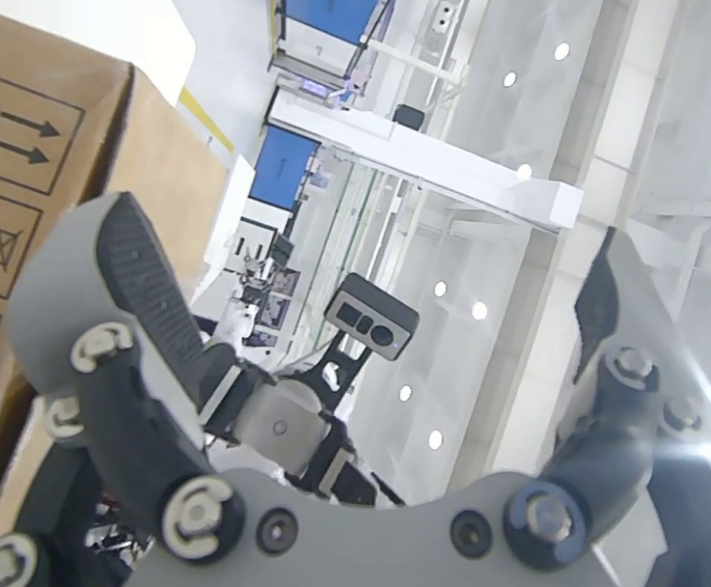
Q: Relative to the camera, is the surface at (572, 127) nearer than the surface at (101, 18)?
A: no
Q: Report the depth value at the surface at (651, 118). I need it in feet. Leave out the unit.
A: 15.3
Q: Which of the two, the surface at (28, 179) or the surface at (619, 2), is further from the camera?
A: surface at (619, 2)
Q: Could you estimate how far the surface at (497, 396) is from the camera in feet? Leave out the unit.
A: 19.0
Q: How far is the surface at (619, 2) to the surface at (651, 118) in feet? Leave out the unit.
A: 4.9
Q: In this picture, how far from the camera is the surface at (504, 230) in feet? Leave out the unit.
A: 19.8
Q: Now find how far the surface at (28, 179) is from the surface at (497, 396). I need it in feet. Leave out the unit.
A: 19.9
